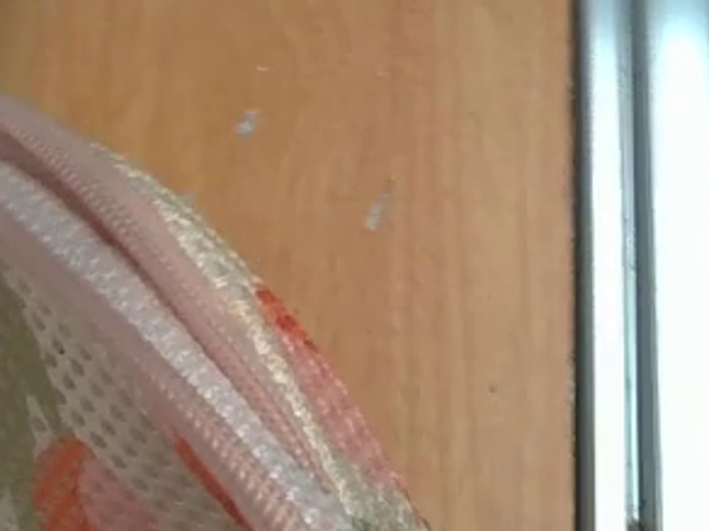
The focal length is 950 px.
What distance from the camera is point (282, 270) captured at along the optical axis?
26.9cm

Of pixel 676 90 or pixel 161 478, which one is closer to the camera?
pixel 161 478

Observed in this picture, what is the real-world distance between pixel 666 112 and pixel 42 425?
0.229m

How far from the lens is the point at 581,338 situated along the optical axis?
0.887 feet

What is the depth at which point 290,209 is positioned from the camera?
273mm

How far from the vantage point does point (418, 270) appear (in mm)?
272

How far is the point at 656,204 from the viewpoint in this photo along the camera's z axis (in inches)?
11.02

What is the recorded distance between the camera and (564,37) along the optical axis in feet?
0.952

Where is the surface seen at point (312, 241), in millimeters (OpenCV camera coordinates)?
(-12, -7, 272)

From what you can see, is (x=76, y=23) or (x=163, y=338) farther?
(x=76, y=23)

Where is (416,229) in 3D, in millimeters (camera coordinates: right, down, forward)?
(18, -10, 274)

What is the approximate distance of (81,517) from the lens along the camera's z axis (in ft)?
0.358

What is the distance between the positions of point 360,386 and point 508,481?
0.158 ft

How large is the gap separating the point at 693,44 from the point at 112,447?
0.246 metres

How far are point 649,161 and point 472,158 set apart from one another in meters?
0.053

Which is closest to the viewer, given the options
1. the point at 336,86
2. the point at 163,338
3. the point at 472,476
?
the point at 163,338

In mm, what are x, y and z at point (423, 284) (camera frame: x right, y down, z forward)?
(20, 5, 271)

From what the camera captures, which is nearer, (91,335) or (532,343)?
(91,335)

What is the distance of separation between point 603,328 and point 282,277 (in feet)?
0.302

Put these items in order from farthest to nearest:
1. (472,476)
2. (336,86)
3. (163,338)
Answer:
(336,86) > (472,476) > (163,338)

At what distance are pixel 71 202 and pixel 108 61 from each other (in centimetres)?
19.4

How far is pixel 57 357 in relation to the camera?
0.102 metres

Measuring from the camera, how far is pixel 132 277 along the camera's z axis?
91mm
